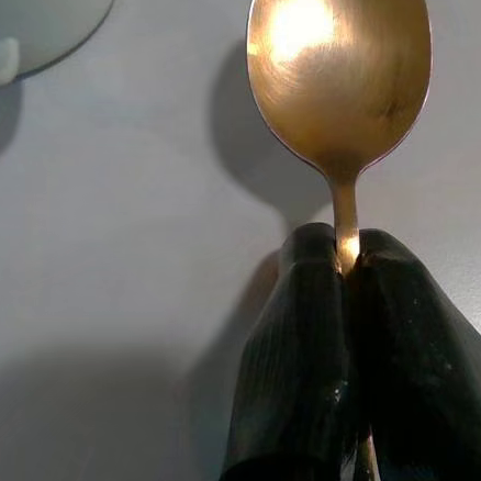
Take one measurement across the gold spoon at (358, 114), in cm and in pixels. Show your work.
Real size ≈ 3.7 cm
Opposite edges: (261, 114), (418, 114)
Apparent size = 418 − 261 = 157 px
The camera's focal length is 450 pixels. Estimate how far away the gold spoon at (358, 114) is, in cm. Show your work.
Distance from the camera = focal length × real size / apparent size = 450 × 3.7 / 157 = 10.6 cm
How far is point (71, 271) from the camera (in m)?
0.115
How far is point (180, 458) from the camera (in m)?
0.098
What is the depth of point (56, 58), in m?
0.138
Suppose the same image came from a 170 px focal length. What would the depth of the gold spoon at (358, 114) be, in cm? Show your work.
Distance from the camera = focal length × real size / apparent size = 170 × 3.7 / 157 = 4.0 cm
